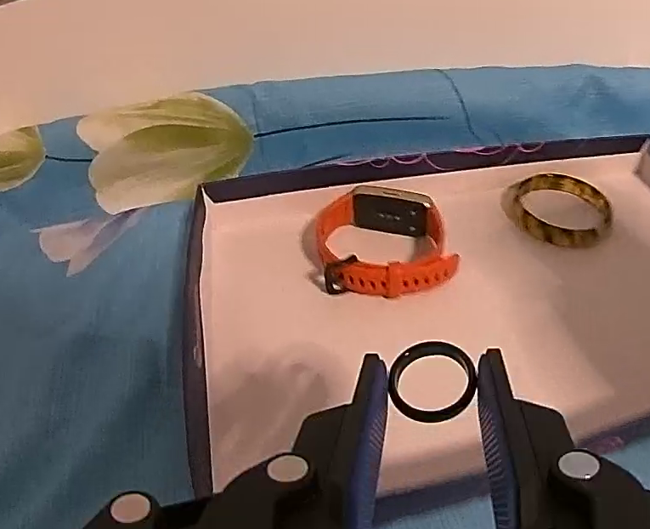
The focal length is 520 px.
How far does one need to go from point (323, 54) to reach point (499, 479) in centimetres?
31.5

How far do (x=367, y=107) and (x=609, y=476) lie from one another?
1.019 feet

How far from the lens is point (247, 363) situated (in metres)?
0.226

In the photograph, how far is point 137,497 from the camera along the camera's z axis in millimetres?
77

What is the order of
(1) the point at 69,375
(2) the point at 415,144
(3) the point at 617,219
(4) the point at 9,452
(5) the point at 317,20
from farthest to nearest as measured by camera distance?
(2) the point at 415,144 > (5) the point at 317,20 > (3) the point at 617,219 > (1) the point at 69,375 > (4) the point at 9,452

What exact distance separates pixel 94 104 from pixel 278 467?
1.088 feet

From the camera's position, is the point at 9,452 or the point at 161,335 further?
the point at 161,335

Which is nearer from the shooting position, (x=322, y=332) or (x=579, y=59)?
(x=322, y=332)

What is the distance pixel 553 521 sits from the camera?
6.8cm

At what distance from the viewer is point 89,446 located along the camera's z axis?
0.196 m

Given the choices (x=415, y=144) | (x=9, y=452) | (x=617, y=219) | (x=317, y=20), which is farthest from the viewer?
(x=415, y=144)

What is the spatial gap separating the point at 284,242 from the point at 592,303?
16.4 cm

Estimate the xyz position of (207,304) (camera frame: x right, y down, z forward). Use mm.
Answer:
(-56, 19, 245)

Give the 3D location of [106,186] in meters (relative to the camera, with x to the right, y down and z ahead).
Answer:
(-0.158, -0.052, 0.349)

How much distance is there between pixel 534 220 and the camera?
10.63 inches

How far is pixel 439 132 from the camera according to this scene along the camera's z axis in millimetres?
352

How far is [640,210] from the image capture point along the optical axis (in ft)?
0.937

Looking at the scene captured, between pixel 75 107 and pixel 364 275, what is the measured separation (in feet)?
0.825

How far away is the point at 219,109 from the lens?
336 millimetres

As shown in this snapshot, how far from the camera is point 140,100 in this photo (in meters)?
0.340

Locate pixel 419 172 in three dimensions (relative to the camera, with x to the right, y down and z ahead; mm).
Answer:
(54, -53, 295)

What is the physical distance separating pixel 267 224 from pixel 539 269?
0.490ft
